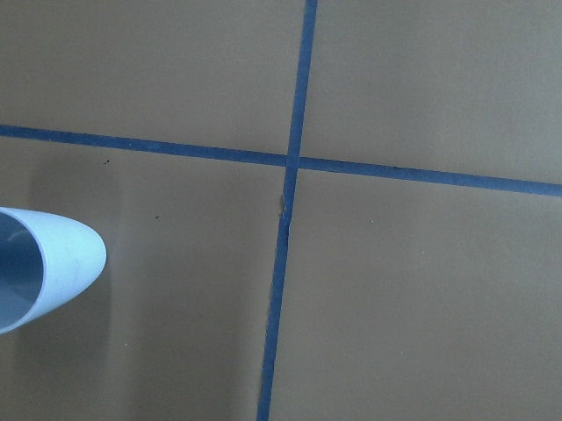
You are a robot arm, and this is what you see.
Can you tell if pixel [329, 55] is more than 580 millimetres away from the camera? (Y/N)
N.
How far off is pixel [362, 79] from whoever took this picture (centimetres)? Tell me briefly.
In this image, the depth of pixel [362, 79] is roughly 34.6 centimetres.
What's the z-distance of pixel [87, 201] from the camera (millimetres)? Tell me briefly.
The camera is separated from pixel [87, 201] by 350 millimetres.
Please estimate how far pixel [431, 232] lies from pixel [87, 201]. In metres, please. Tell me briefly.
The actual distance between pixel [431, 232] and pixel [87, 201] is close to 0.295 metres.
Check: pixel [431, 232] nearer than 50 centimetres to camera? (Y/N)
Y.
